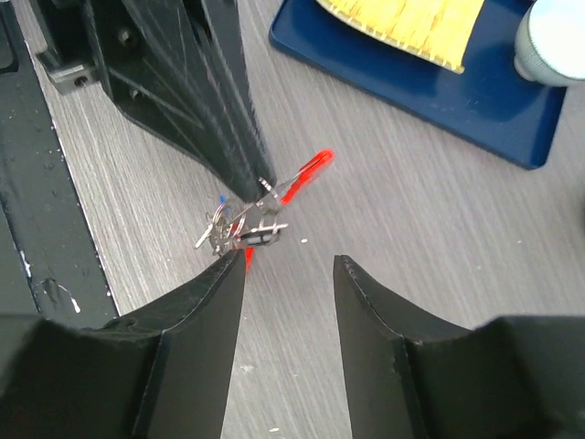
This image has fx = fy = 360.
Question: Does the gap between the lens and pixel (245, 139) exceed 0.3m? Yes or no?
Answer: no

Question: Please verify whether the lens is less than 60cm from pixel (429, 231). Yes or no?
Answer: yes

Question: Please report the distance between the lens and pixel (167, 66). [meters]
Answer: approx. 0.125m

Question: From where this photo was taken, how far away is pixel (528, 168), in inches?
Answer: approx. 16.7in

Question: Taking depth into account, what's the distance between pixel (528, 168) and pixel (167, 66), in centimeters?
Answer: approx. 44.3cm

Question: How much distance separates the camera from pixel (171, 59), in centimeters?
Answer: approx. 12.4cm

